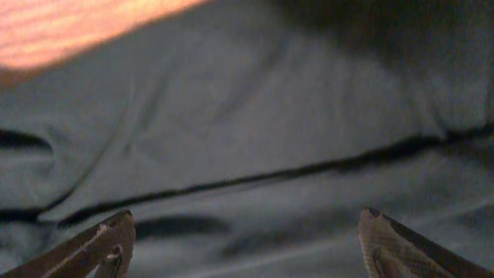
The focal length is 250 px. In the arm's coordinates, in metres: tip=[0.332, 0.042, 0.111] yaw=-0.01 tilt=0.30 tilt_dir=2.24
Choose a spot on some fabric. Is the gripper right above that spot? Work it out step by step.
Fabric: pixel (245, 122)
Going straight down, the gripper lands at: (272, 151)
Offset right in the picture: about -0.023 m
Offset up in the picture: about 0.024 m
Picture right, in the arm's axes = (cos(yaw), sin(yaw)) = (cos(-0.01), sin(-0.01)) = (1.000, -0.010)
Picture up, in the arm's axes = (-sin(yaw), cos(yaw)) = (0.010, 1.000)
Move = offset right * picture right + offset up * picture up = -0.023 * (1.000, -0.010) + 0.024 * (0.010, 1.000) = (-0.023, 0.024) m
Target = tip + move = (0.332, 0.042) + (-0.023, 0.024) = (0.309, 0.066) m
Length of the move = sqrt((-0.023)^2 + 0.024^2) = 0.033 m
Lined up (within 0.02 m)? 0.033 >= 0.02, so no
